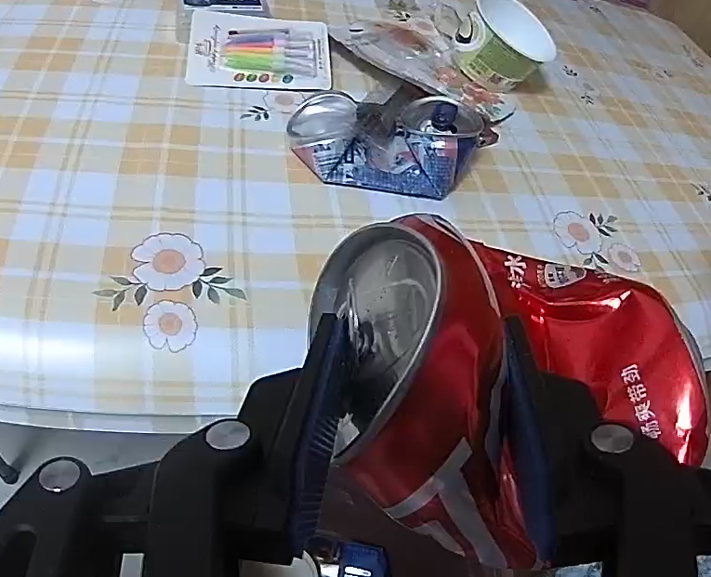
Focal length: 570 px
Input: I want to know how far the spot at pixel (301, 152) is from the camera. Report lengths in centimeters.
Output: 35.0 centimeters
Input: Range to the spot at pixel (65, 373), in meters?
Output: 0.249 meters
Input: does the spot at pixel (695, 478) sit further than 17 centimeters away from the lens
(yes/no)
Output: no
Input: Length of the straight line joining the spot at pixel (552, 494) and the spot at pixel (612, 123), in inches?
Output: 19.8 inches
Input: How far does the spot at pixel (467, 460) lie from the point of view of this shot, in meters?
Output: 0.097 meters
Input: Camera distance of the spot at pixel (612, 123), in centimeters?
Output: 48.8 centimeters
